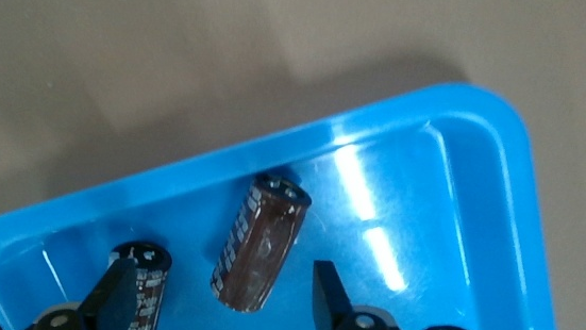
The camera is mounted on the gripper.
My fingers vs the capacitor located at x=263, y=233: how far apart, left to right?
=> Roughly 1.7 cm to the right for the capacitor located at x=263, y=233.
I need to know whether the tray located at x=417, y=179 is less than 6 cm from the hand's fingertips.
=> no
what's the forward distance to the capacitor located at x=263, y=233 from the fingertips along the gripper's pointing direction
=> Approximately 2.2 cm.
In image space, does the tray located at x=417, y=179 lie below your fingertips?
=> No.
